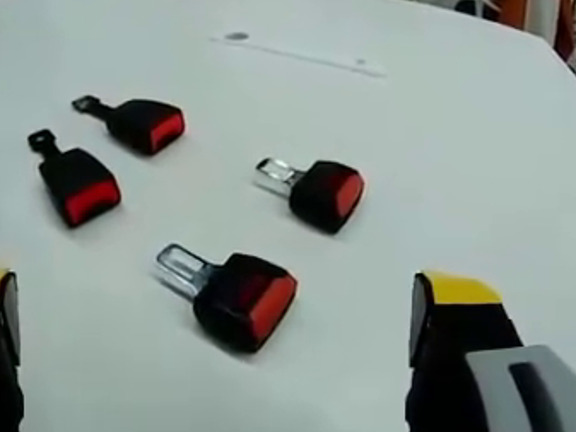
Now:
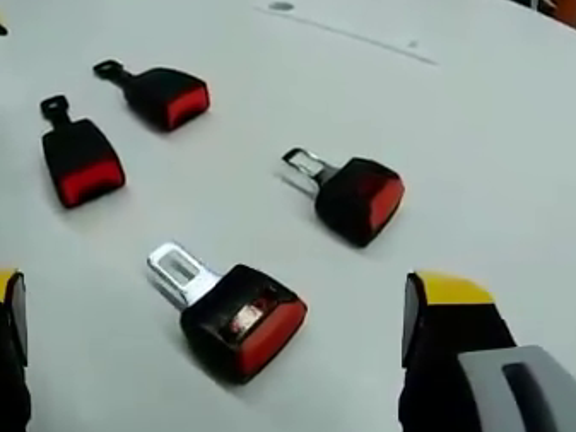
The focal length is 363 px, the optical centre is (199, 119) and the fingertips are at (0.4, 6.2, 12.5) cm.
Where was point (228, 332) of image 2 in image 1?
[237, 307]
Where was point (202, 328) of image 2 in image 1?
[214, 307]
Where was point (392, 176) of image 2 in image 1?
[352, 173]
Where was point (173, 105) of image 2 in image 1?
[155, 131]
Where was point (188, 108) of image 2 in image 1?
[168, 133]
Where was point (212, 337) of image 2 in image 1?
[224, 313]
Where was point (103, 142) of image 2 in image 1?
[98, 166]
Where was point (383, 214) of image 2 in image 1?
[348, 204]
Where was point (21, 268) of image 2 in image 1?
[13, 270]
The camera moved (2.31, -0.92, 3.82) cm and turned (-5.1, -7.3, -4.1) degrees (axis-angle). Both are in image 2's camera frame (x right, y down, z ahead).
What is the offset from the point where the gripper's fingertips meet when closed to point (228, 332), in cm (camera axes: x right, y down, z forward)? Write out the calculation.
In image 1: (237, 307)
Lens distortion: too large to triangulate
Estimated depth ~ 14.2 cm
Right of the camera ~ 1.3 cm
Down from the camera ~ 9.5 cm
From the fingertips = (right, down, depth) - fingertips = (1.3, 9.5, 14.2) - (0.4, 6.2, 12.5) = (0.9, 3.3, 1.7) cm
Between the fingers? no
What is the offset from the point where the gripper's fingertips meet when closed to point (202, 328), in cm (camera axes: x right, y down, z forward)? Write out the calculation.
In image 1: (214, 307)
Lens distortion: too large to triangulate
Estimated depth ~ 14.7 cm
Right of the camera ~ 0.1 cm
Down from the camera ~ 9.6 cm
From the fingertips = (right, down, depth) - fingertips = (0.1, 9.6, 14.7) - (0.4, 6.2, 12.5) = (-0.3, 3.4, 2.2) cm
Between the fingers? no
